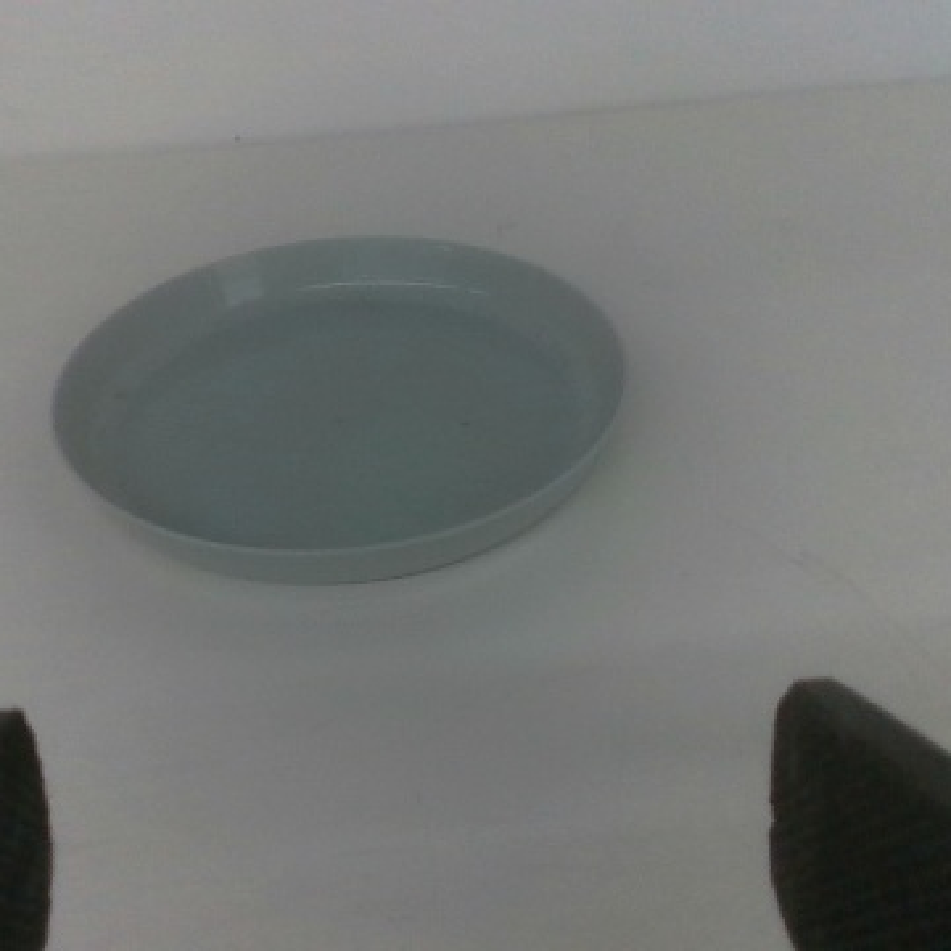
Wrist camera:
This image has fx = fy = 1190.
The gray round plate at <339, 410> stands 0.6in high.
